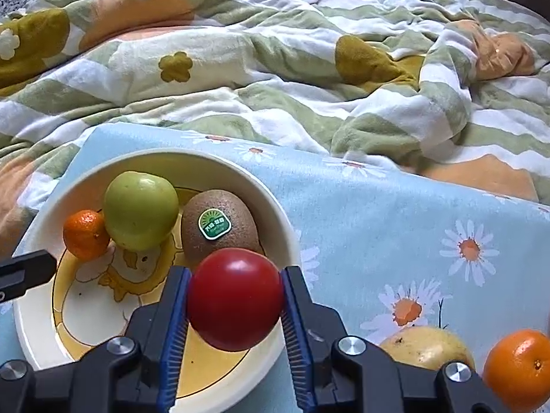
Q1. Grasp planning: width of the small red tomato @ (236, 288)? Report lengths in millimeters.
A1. 29 millimeters.

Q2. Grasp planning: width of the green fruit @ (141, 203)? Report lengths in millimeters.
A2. 52 millimeters.

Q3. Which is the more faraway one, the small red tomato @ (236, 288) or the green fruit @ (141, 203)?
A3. The green fruit.

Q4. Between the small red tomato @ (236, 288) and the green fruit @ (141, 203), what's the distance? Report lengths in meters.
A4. 0.141 meters.

